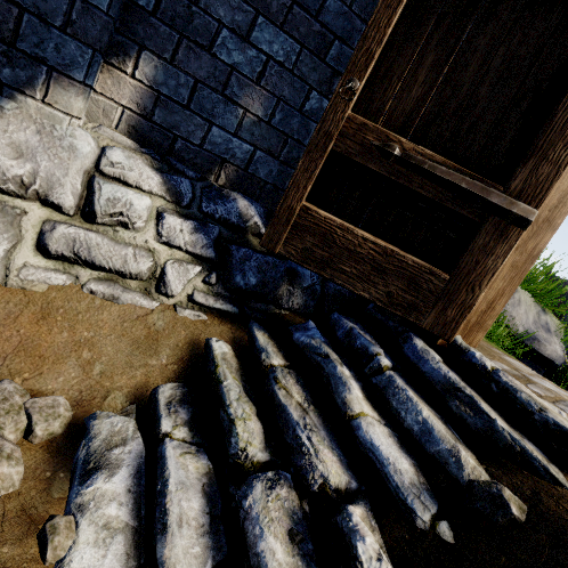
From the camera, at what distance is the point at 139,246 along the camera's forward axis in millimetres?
2148

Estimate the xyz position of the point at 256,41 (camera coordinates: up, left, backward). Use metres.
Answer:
(1.63, 0.19, -2.43)

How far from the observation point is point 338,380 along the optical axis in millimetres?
2141

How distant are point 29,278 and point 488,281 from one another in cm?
258

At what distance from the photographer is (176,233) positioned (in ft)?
7.39

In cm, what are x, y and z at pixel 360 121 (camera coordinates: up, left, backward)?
(94, -44, -212)

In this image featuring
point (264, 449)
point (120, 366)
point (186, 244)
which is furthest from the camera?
point (186, 244)

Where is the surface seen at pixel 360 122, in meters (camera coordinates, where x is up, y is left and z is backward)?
(0.93, -0.44, -2.13)

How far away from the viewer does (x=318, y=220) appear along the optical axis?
2237mm

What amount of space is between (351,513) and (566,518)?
0.81 m

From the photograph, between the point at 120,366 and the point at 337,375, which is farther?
the point at 337,375

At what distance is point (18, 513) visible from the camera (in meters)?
1.22

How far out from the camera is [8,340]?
1.70 m

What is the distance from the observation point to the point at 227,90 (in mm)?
2476

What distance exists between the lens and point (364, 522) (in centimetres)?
148

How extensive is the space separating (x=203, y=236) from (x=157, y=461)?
1350 mm

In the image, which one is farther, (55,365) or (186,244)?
(186,244)

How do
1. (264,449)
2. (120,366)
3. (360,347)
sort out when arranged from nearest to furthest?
(264,449)
(120,366)
(360,347)

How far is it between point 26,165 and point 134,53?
1006mm

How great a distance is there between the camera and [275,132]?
2.72 metres

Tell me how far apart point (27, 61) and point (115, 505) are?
216cm

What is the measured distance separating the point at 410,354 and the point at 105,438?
187 cm

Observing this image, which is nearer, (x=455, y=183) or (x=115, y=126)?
(x=455, y=183)
